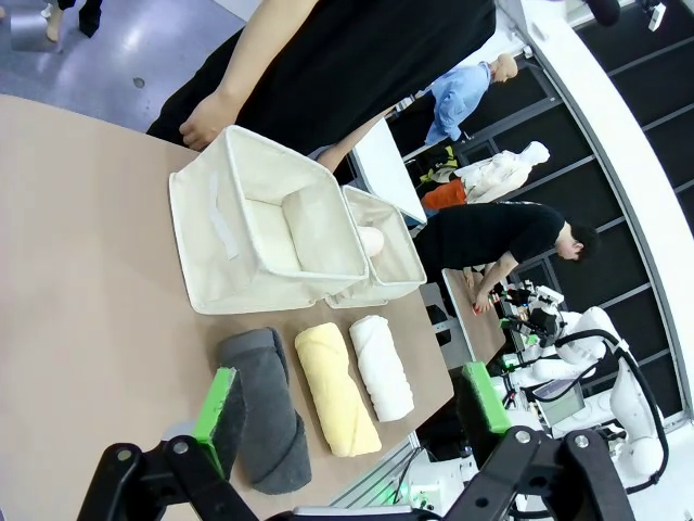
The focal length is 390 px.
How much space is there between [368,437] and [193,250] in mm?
379

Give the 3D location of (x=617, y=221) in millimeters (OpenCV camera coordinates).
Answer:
(3204, -529, 3856)

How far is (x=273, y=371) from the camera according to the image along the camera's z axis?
1.516 ft

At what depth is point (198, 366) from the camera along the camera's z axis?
0.454 meters

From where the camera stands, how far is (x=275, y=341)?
1.590 ft

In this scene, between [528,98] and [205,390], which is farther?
[528,98]

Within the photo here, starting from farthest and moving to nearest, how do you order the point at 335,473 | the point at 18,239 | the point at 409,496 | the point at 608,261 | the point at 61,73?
1. the point at 608,261
2. the point at 61,73
3. the point at 409,496
4. the point at 335,473
5. the point at 18,239

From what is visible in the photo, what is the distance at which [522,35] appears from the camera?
4.437 metres

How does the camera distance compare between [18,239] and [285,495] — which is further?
[285,495]

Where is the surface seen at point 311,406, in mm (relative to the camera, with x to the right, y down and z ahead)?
(-55, 223, 600)

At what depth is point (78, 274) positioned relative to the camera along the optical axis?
1.172 feet

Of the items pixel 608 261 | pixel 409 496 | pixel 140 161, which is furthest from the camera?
pixel 608 261

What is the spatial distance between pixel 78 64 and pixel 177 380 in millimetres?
1651

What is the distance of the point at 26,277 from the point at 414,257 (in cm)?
82.8

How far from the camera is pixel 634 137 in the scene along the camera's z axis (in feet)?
12.368

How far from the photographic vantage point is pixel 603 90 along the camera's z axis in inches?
159.05

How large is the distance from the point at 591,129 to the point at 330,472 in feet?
16.779

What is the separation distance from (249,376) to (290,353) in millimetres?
169

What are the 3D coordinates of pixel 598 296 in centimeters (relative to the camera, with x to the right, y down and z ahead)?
(291.3, 34.7, 390.0)

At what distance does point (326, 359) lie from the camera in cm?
58.8

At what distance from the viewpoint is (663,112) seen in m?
3.614

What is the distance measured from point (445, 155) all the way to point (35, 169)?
16.468 ft

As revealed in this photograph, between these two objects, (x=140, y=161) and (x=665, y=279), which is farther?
(x=665, y=279)
